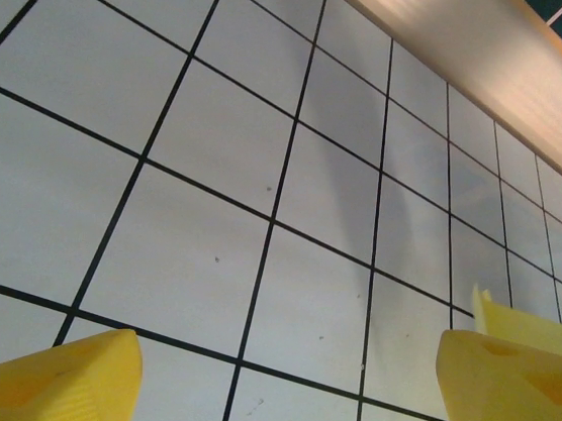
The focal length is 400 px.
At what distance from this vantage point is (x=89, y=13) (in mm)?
267

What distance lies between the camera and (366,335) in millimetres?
305

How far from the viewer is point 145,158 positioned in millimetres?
255

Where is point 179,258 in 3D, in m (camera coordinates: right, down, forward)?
(-0.062, 0.030, 0.246)

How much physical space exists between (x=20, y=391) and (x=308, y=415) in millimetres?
221

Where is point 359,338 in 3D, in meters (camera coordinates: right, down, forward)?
(0.059, 0.096, 0.300)

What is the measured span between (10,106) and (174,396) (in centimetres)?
18.5

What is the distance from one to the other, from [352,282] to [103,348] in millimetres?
254

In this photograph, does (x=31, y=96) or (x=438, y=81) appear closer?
(x=31, y=96)

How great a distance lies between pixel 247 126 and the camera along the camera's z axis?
31.0cm

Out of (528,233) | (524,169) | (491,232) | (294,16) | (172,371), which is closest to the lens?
(172,371)

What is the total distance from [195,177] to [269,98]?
4.17 inches

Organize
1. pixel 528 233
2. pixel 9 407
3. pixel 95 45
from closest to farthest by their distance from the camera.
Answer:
pixel 9 407, pixel 95 45, pixel 528 233

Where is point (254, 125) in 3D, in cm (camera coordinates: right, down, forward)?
(-2.1, -6.7, 31.4)

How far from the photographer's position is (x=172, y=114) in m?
0.28

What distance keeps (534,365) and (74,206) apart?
22.3 cm

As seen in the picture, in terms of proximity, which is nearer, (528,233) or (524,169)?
(528,233)

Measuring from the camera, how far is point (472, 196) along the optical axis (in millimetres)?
456

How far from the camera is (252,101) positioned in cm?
32.1

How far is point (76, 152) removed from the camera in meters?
0.23

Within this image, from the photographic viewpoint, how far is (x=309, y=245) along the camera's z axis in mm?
304

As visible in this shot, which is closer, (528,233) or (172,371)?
(172,371)

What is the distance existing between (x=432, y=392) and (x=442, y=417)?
0.02 metres
